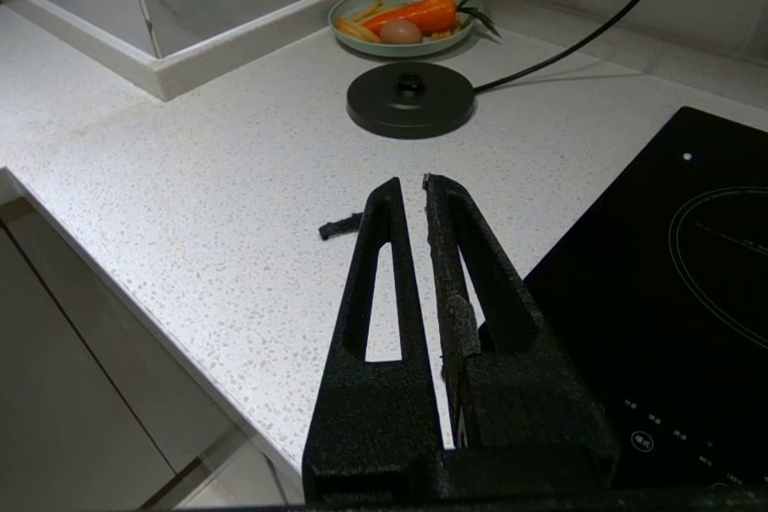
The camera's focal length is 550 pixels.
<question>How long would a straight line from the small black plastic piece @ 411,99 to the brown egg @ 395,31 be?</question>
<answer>about 13.8 cm</answer>
